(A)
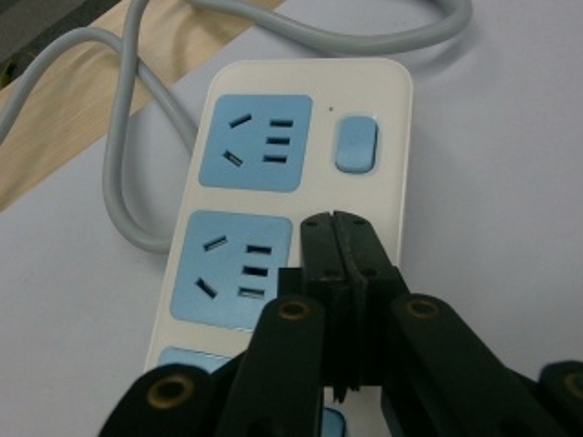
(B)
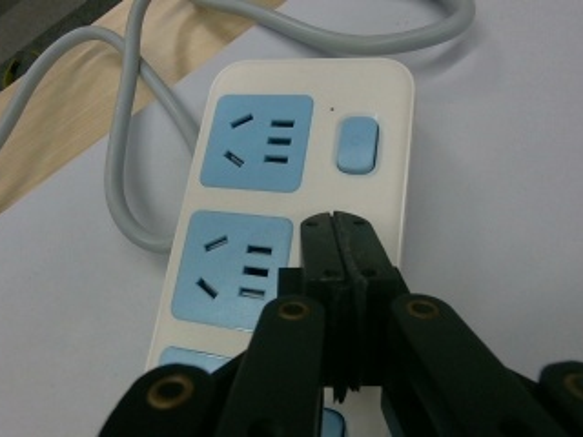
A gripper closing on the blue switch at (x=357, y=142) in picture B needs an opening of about 0.01 metres.
